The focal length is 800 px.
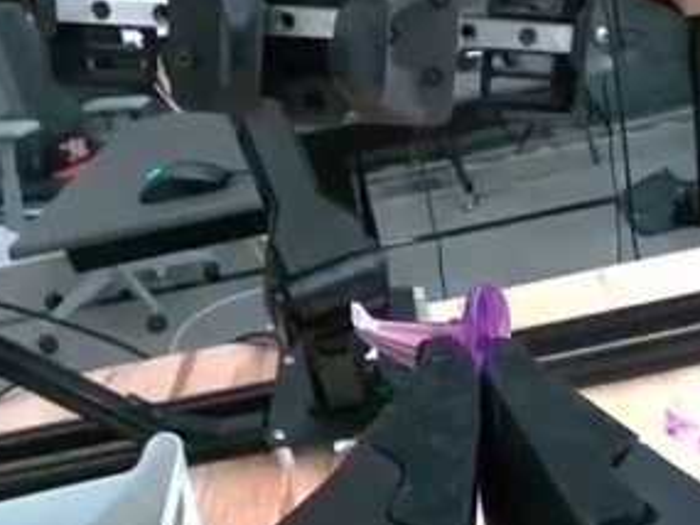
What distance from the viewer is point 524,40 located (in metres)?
0.27

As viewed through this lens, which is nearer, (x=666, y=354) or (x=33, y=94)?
(x=666, y=354)

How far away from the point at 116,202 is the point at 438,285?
1.62 metres

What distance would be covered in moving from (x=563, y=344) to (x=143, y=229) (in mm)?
576

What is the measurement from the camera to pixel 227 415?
0.67 metres

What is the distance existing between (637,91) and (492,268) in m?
1.35

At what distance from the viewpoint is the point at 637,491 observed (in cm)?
6.4

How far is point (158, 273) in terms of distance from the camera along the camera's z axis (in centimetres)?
307.1

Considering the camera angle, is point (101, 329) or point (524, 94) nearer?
point (524, 94)

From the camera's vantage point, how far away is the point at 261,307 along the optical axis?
2.74 meters

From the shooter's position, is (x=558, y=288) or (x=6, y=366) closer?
(x=6, y=366)

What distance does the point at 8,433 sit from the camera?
708 mm

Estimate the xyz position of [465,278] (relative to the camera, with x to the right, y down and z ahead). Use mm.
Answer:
(384, 52, 2604)

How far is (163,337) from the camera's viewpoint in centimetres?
272.2

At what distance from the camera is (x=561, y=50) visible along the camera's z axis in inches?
10.69

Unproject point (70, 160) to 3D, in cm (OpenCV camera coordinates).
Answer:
(-94.3, -34.7, 275.6)

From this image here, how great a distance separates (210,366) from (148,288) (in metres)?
2.37

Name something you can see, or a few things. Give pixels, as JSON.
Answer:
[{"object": "purple trinket", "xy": [492, 312]}]
